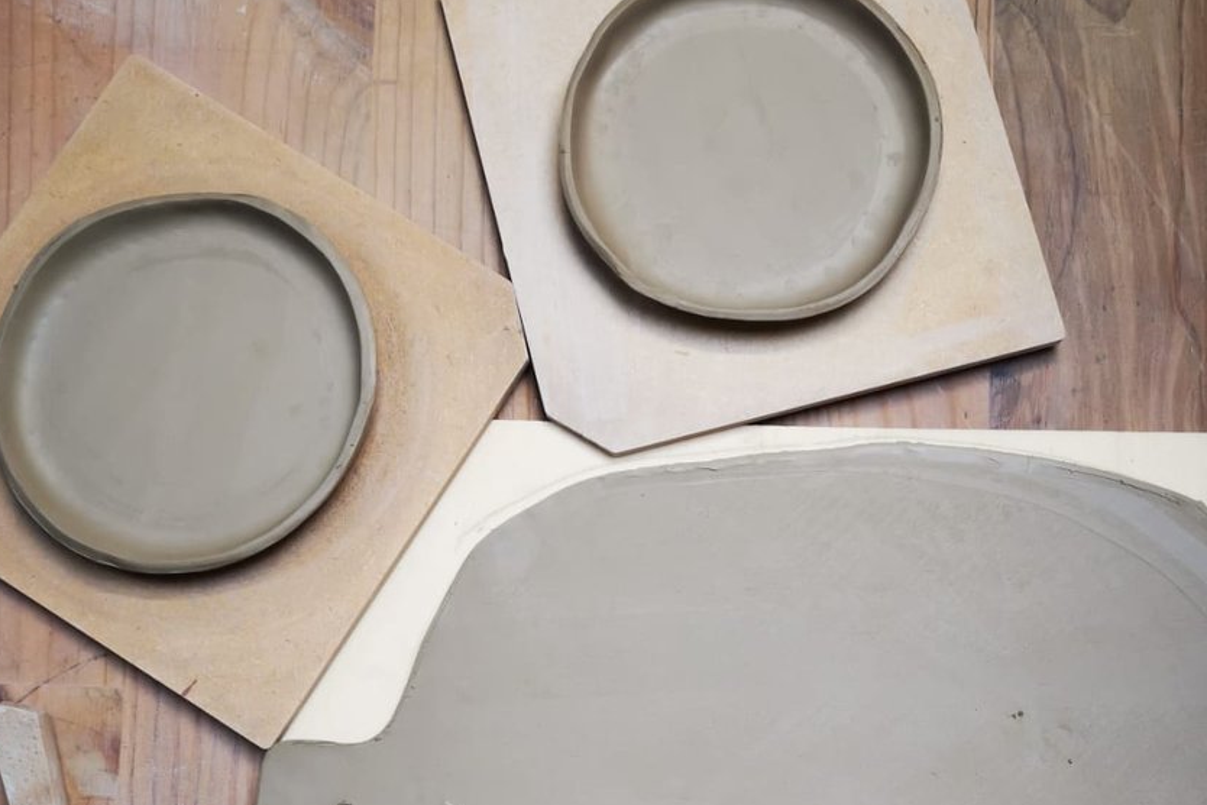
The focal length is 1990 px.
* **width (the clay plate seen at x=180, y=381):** 156 millimeters
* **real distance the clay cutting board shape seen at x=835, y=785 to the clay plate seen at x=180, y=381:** 321 millimeters
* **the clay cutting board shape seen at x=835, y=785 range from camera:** 816 millimeters
